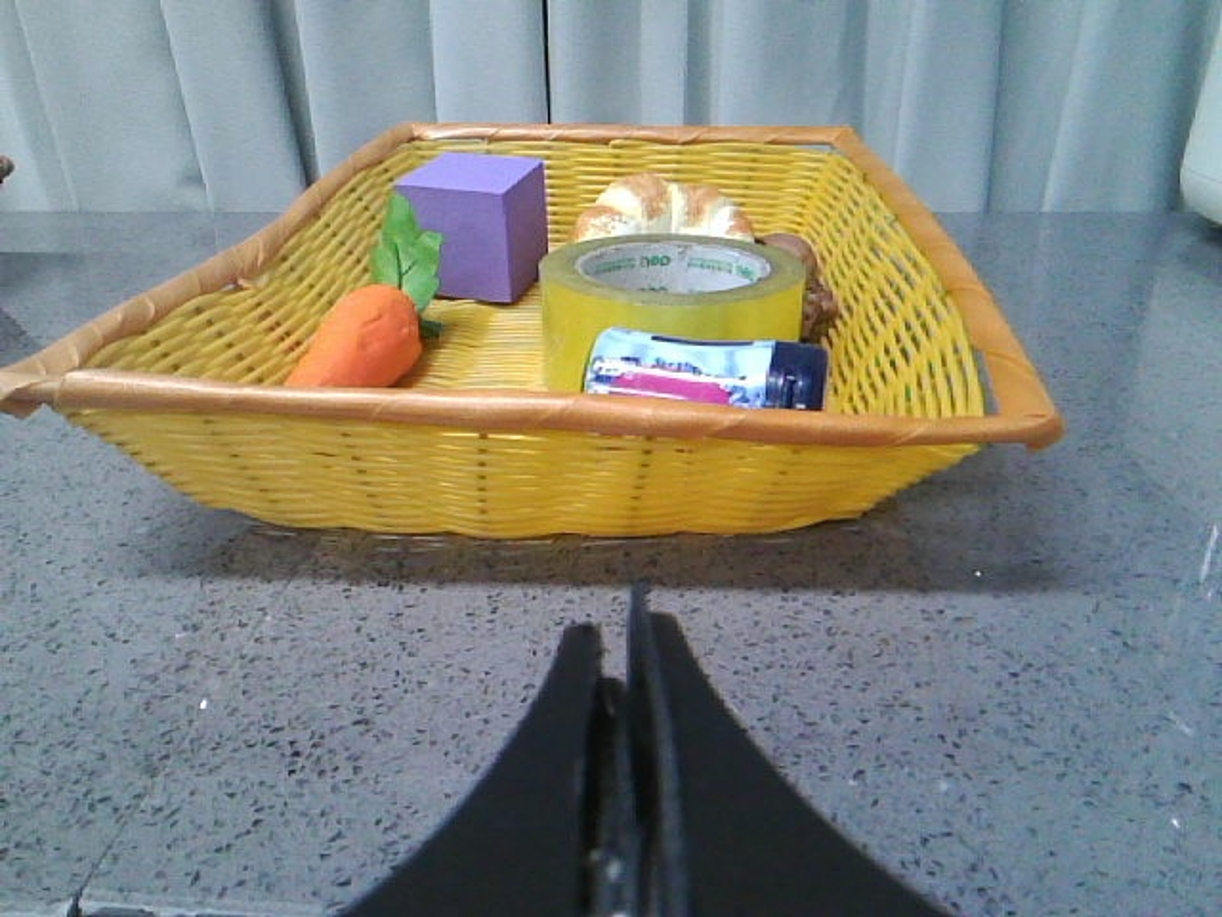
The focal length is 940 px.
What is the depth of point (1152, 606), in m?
0.27
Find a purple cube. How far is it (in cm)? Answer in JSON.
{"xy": [474, 224], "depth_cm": 47.6}
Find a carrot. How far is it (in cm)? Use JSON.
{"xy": [359, 339], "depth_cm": 37.5}
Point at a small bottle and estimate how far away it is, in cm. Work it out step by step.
Position in the image: (707, 369)
Edges: (588, 361), (826, 379)
Apparent span = sqrt((826 - 588)**2 + (379 - 361)**2) = 239 px
Actual span ~ 7.6 cm
Depth = focal length * actual span / apparent span = 940 * 7.6 / 239 = 29.9 cm
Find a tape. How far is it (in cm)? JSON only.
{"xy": [673, 308], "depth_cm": 34.5}
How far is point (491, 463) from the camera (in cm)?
26.3
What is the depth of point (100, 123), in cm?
74.7
